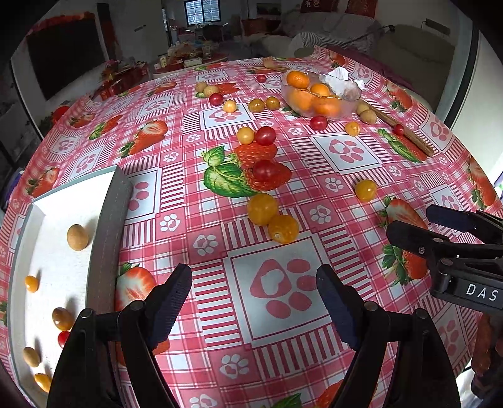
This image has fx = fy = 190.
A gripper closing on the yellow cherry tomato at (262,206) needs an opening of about twenty-four millimetres.
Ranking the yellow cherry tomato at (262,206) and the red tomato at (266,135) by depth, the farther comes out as the red tomato.
